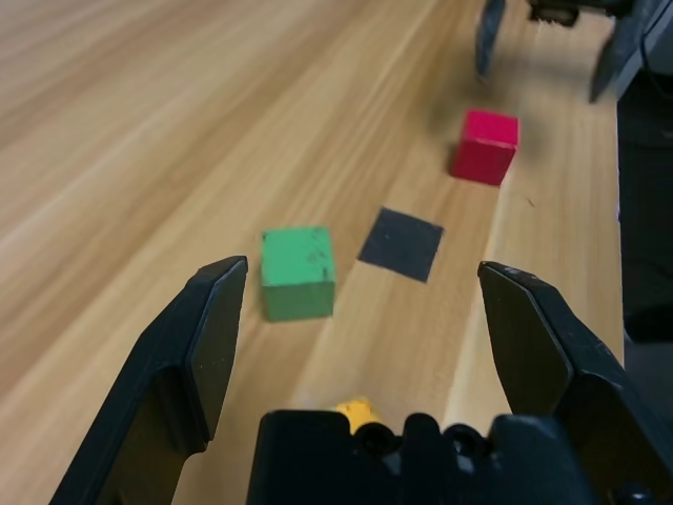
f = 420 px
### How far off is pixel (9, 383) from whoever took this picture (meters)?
about 0.215 m

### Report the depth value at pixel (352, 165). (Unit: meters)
about 0.337 m

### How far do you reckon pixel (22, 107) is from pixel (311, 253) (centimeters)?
about 33.5 cm

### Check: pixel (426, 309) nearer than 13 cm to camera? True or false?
false

